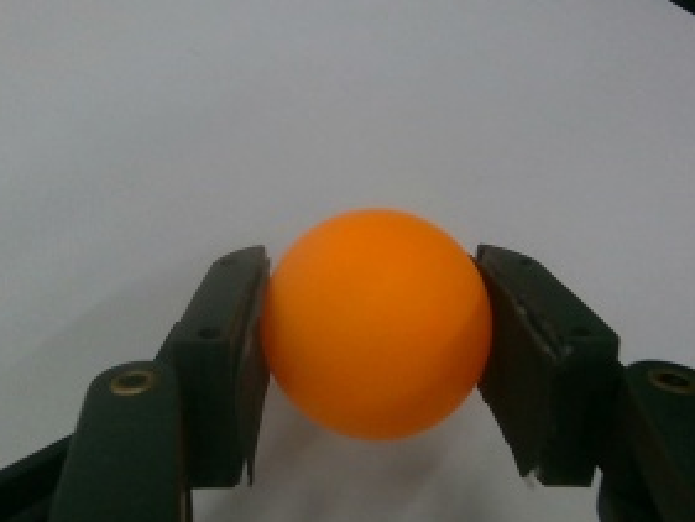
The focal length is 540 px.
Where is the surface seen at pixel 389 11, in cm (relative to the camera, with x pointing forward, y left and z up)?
(22.5, -1.7, 10.5)

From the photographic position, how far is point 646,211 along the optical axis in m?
0.190

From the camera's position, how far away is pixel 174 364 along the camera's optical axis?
2.74 inches

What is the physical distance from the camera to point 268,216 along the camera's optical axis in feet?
0.501

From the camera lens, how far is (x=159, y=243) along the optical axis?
140mm

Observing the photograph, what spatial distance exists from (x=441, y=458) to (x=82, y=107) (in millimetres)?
143

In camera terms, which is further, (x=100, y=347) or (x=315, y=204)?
(x=315, y=204)

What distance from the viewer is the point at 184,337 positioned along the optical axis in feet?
0.229

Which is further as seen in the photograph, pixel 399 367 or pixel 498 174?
pixel 498 174

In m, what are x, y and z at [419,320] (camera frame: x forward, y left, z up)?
(0.076, -0.010, -0.008)

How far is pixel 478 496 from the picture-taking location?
0.123m

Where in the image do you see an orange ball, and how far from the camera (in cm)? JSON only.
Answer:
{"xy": [377, 322], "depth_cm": 7.5}

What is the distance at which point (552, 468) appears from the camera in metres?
0.075

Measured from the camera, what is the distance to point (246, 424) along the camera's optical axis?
0.249 feet

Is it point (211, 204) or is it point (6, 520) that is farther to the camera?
point (211, 204)

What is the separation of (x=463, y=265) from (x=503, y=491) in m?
0.069

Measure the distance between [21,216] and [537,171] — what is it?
162 mm

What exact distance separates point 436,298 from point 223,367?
0.031 m
